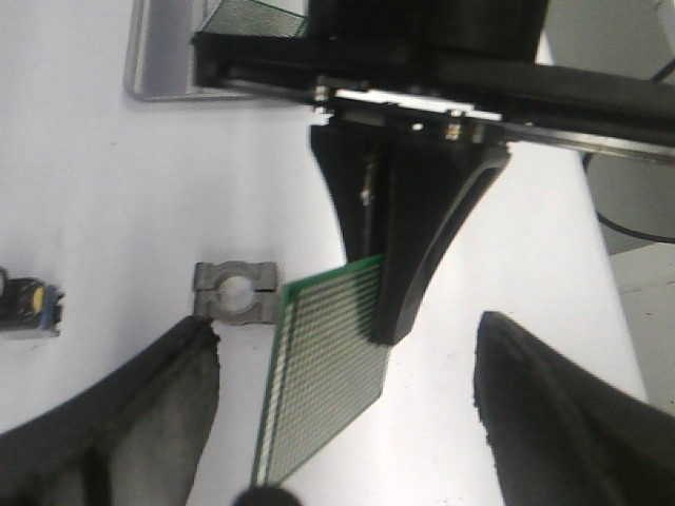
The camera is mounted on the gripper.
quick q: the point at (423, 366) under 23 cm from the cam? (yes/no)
No
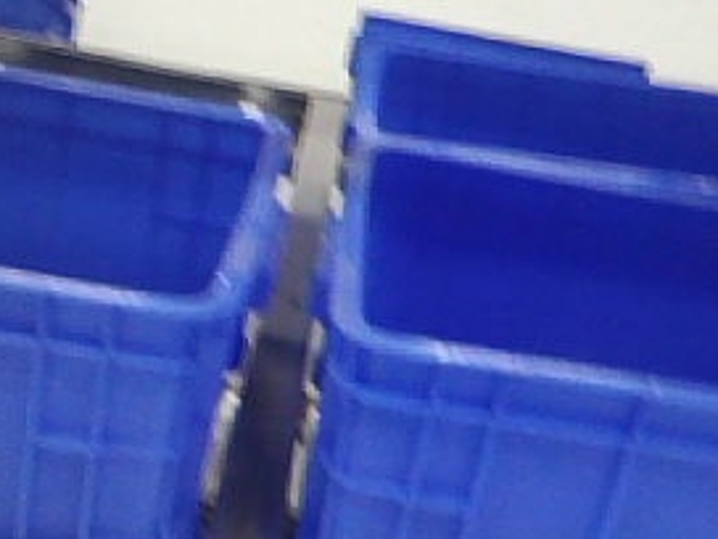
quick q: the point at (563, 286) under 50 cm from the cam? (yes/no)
No
